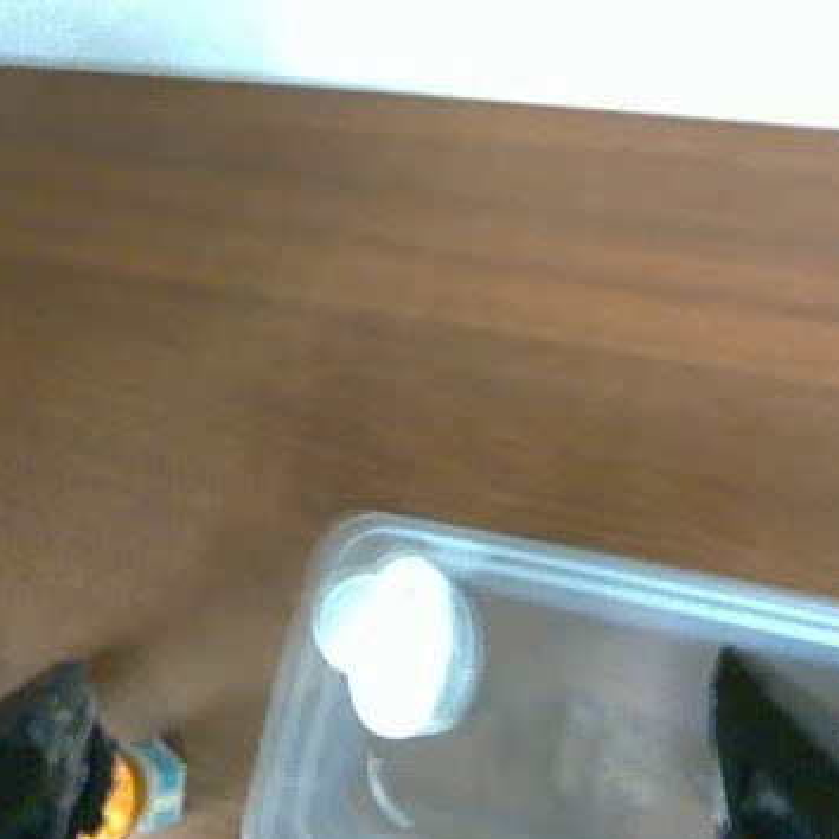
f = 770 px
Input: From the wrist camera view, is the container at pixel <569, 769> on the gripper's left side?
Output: No.
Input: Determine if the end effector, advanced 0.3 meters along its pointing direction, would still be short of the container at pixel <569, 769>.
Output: No.
